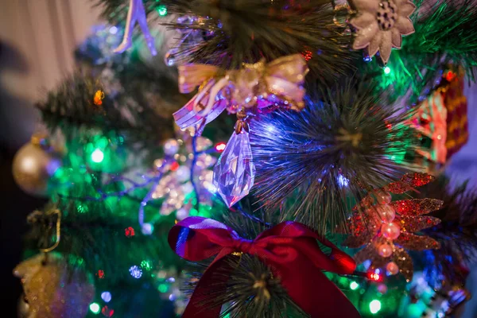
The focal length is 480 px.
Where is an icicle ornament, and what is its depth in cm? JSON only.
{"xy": [235, 165], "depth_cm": 32.5}
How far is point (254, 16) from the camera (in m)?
0.292
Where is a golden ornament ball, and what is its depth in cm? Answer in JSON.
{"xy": [35, 167], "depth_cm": 54.4}
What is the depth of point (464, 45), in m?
0.394
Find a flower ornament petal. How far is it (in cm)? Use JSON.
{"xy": [385, 46], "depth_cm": 33.4}
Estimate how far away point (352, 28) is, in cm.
32.2
